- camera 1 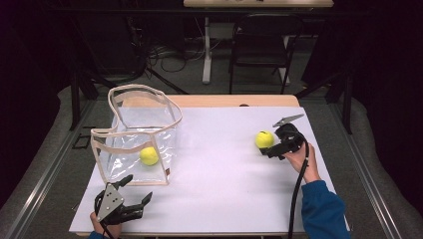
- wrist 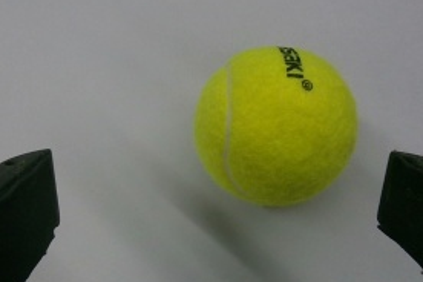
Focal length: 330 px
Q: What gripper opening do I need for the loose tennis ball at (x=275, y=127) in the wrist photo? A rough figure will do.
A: 60 mm.
